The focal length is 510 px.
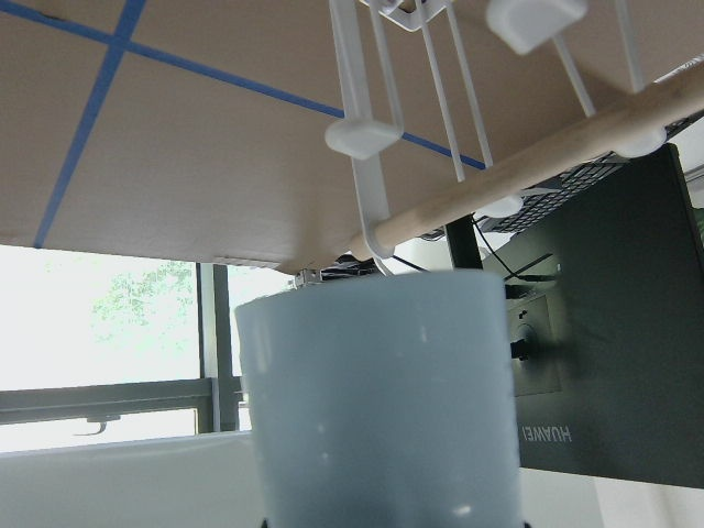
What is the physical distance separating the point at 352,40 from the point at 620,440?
0.516 meters

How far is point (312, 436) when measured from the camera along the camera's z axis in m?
0.098

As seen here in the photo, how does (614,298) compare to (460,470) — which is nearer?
(460,470)

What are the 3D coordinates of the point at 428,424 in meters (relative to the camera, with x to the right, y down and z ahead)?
(0.014, 0.030, 0.095)

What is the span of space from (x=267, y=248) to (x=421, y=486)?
2.101 feet

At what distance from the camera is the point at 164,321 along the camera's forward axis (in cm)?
211.6

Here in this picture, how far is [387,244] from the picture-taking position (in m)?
0.232

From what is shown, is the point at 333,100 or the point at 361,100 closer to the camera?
the point at 361,100

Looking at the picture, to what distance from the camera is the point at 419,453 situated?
95 mm

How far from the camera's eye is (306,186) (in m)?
0.554

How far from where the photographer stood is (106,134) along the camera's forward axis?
41.9 cm

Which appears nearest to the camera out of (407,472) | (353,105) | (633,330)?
(407,472)

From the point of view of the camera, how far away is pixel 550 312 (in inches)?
25.38

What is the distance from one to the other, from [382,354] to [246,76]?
0.328 meters

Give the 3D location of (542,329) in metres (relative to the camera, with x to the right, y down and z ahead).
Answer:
(0.245, 0.087, 0.658)

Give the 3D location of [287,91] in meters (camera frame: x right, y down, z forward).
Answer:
(-0.051, -0.133, 0.396)

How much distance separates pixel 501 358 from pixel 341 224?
0.571 m

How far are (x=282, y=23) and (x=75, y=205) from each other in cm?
32.6

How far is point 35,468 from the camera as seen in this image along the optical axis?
153.8 centimetres

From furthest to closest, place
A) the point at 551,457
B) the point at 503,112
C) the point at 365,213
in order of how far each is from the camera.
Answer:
the point at 551,457 > the point at 503,112 > the point at 365,213

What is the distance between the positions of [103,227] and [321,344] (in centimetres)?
56.7

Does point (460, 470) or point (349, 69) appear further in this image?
point (349, 69)

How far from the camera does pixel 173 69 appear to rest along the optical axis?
356 millimetres
